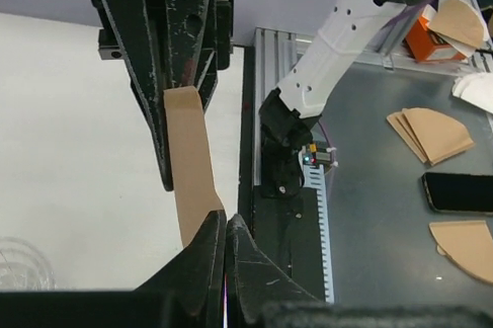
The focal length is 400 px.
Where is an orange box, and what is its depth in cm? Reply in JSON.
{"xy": [429, 47], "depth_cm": 85.3}
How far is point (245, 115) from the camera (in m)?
0.768
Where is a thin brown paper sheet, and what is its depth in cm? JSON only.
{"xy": [194, 193], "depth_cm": 18.0}
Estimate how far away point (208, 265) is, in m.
0.094
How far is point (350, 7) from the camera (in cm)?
47.3
